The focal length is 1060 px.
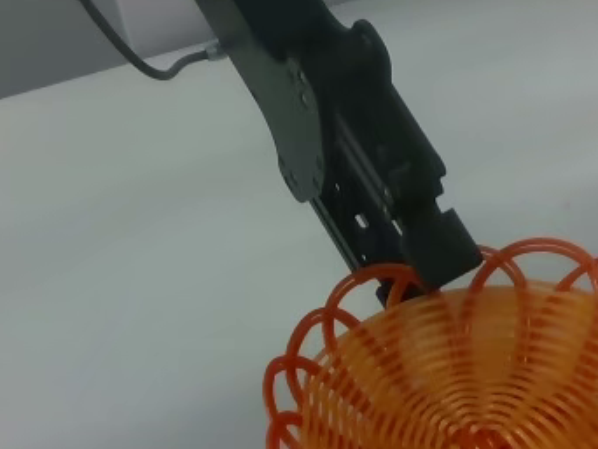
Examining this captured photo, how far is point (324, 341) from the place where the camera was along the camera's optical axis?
13.40 inches

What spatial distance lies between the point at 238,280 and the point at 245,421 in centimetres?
10.2

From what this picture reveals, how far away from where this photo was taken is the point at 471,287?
1.137 feet

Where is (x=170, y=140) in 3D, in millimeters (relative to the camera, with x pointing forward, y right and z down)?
(624, -75, -49)

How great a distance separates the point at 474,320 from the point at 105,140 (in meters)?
0.359

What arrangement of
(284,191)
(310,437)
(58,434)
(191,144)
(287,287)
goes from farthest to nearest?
(191,144) → (284,191) → (287,287) → (58,434) → (310,437)

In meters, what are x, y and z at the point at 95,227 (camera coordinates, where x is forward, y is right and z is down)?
(0.531, -0.102, 0.002)

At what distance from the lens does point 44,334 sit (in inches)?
17.39

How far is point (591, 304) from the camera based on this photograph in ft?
1.064

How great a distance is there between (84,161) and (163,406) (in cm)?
27.4

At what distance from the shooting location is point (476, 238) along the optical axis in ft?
1.443

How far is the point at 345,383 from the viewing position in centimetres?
33.0

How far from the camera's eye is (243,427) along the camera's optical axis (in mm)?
355

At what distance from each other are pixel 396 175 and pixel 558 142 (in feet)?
0.712

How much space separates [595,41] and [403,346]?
0.341 m

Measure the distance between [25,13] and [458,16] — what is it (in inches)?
20.58

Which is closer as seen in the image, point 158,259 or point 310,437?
point 310,437

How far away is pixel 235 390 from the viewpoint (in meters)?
0.375

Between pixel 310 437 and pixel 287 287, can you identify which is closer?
pixel 310 437

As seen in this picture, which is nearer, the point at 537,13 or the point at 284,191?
the point at 284,191

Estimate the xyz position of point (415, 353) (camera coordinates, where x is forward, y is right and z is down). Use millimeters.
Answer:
(344, 38, 42)

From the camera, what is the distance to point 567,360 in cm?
32.6

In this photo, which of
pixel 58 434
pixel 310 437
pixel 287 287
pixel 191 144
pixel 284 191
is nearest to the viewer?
pixel 310 437
